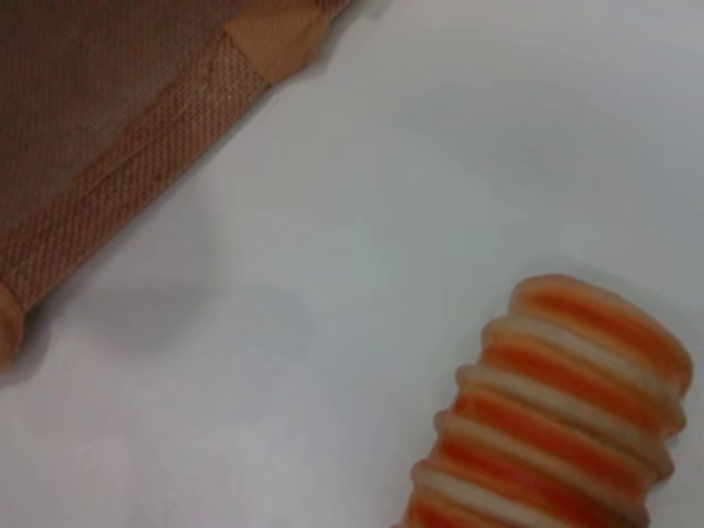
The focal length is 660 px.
Taking the bread at (561, 418) as the closer one, how much farther is point (427, 329)?
1) 57 mm
2) 87 mm
=> 1) 57 mm
Point (271, 65) and the bread at (561, 418): distance?
1) 341 mm
2) 709 mm
3) 1477 mm
4) 164 mm
=> 4) 164 mm
In this picture, how far from the camera is point (386, 299)?
1) 365 mm
2) 231 mm
=> 2) 231 mm
What's the camera depth reading for point (131, 84)?
1) 126 mm
2) 248 mm
=> 2) 248 mm
